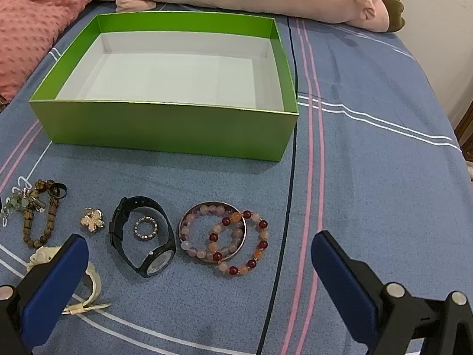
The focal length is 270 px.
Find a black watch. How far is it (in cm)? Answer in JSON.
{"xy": [158, 258], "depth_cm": 22.0}
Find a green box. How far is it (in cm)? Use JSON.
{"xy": [196, 83], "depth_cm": 35.6}
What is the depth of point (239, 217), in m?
0.233
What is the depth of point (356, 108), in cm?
33.9
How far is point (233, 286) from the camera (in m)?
0.208
